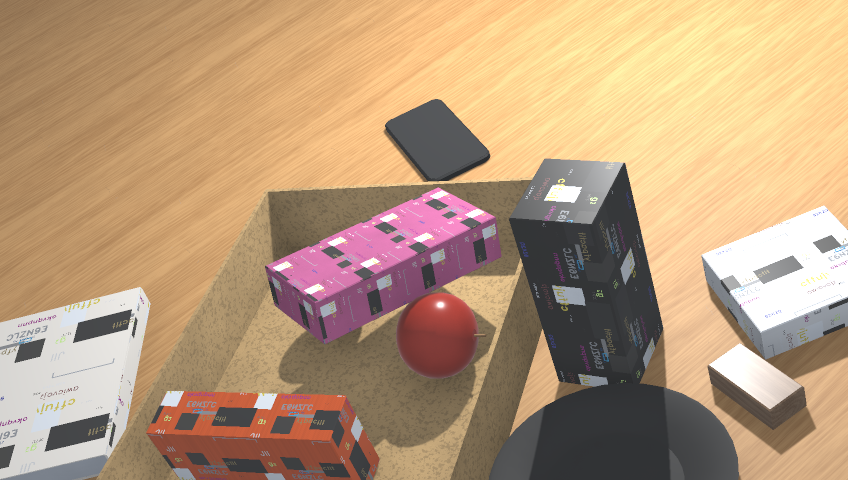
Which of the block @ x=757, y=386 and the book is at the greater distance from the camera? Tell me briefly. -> Looking at the block @ x=757, y=386 and the book, the one further back is the book.
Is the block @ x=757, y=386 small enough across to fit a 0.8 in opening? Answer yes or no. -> no
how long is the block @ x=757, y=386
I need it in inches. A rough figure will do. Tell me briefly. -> The longest visible dimension of the block @ x=757, y=386 is 3 in.
